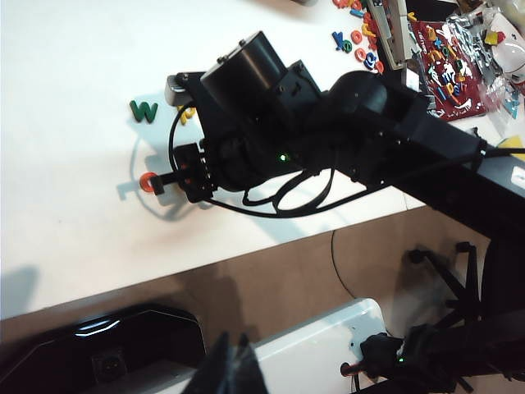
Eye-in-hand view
Q: Looking at the green letter, how wide is it (cm)? Round it.
A: 3 cm
